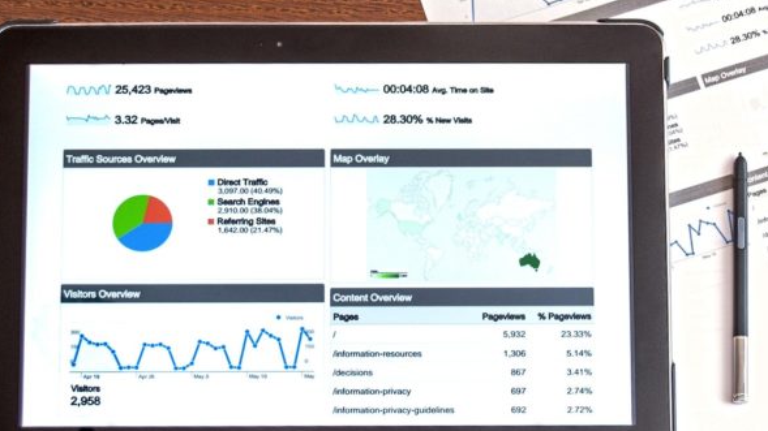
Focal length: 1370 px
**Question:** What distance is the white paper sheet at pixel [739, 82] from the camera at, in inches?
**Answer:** about 24.5 inches

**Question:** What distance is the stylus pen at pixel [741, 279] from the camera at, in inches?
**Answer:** about 23.8 inches

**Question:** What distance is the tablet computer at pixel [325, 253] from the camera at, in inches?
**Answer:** about 23.1 inches

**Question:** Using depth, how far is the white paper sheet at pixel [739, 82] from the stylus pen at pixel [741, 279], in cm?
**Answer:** about 9.0 centimetres

